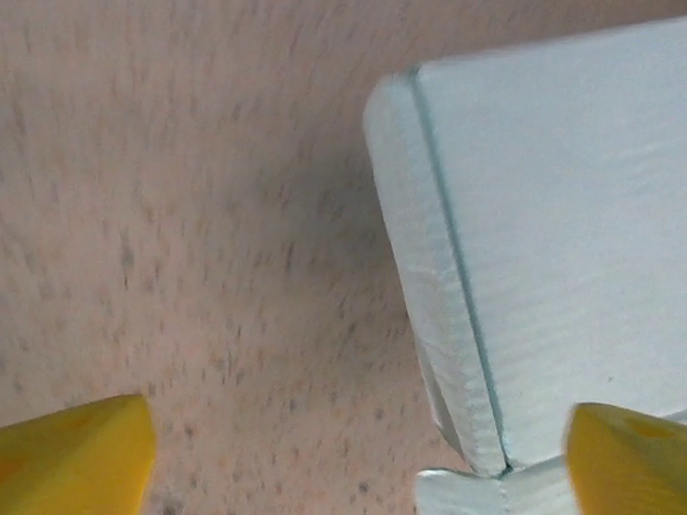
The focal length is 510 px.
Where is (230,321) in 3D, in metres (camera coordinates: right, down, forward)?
(-0.036, 0.020, 0.166)

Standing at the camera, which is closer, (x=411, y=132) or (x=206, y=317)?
(x=411, y=132)

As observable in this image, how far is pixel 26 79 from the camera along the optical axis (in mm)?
137

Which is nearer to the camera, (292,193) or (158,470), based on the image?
(158,470)

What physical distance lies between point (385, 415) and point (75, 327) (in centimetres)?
11.7

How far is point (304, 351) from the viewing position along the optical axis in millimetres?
182

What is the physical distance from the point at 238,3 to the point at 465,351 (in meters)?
0.144

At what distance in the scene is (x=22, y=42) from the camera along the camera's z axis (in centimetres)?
13.7

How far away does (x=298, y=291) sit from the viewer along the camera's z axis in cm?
18.4

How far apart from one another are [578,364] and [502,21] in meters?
0.229

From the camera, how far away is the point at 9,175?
13.3 cm

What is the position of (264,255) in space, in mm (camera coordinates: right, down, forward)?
(-27, -1, 177)

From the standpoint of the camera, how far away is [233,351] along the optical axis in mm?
166

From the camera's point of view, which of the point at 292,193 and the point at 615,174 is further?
the point at 292,193

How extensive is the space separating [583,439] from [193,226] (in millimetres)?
123

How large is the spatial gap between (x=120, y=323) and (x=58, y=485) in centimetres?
8.2

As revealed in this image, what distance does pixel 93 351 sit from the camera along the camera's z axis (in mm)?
141

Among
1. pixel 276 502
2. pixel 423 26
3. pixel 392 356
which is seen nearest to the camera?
pixel 276 502

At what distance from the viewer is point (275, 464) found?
6.71 inches

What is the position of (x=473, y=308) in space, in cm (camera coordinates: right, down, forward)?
(3.2, 1.2, 12.4)

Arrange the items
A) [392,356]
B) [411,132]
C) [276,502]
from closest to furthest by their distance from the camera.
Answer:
1. [411,132]
2. [276,502]
3. [392,356]

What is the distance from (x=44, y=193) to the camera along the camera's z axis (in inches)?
5.40

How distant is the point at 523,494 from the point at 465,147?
8.7 centimetres
